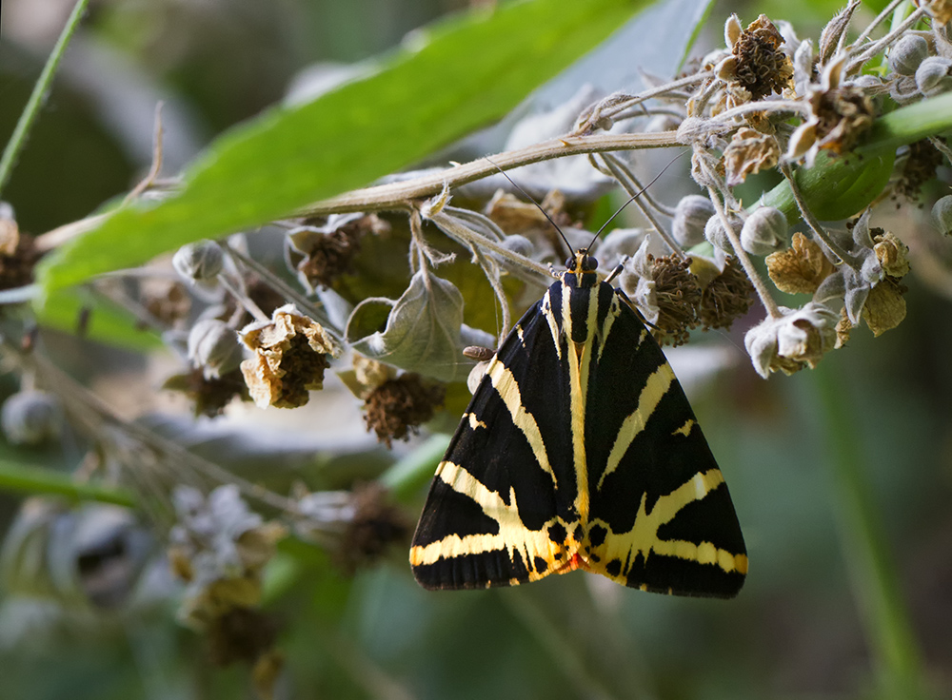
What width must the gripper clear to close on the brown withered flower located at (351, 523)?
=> 0.009 m
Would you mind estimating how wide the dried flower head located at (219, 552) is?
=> 0.011 m
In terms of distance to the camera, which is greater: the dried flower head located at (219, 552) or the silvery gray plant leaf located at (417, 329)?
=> the dried flower head
